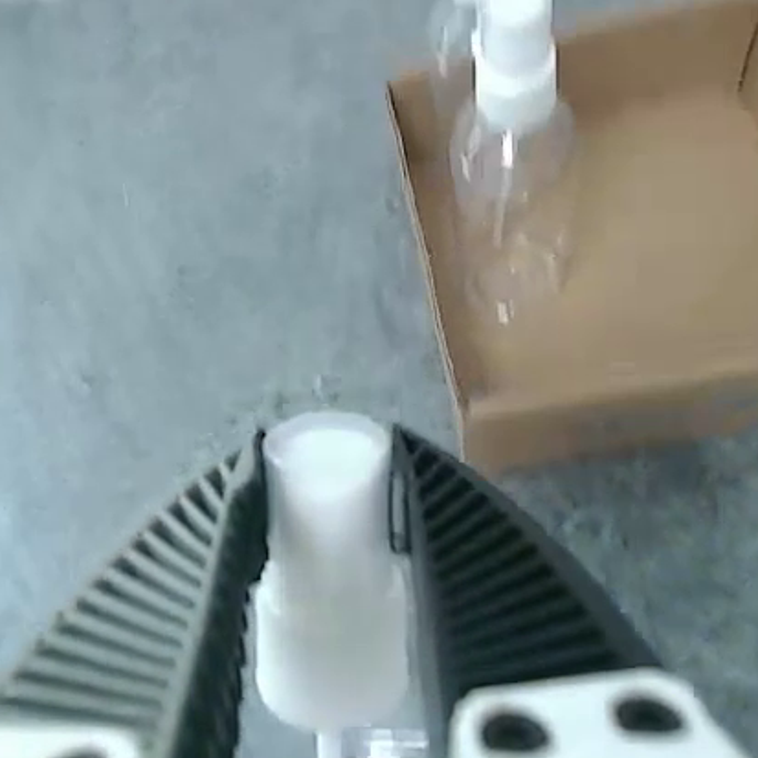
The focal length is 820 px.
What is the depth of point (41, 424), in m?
0.335
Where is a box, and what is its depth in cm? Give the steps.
Position in the image: (757, 279)
Endpoints: (629, 17), (722, 431)
Size in the image = √((722 - 629)² + (431 - 17)²) = 424 px
Actual size ≈ 16.3 cm
Depth = focal length × actual size / size in the image = 820 × 16.3 / 424 = 31.5 cm
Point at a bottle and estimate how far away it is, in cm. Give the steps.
Position in the image: (511, 144)
Endpoints: (450, 145), (571, 145)
Size in the image = 571 - 450 = 121 px
Actual size ≈ 3.8 cm
Depth = focal length × actual size / size in the image = 820 × 3.8 / 121 = 25.8 cm
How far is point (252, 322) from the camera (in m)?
0.344
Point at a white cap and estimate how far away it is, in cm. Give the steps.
Position in the image: (514, 59)
Endpoints: (474, 48), (555, 48)
Size in the image = 555 - 474 = 81 px
Actual size ≈ 2.2 cm
Depth = focal length × actual size / size in the image = 820 × 2.2 / 81 = 22.3 cm
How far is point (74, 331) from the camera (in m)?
0.355
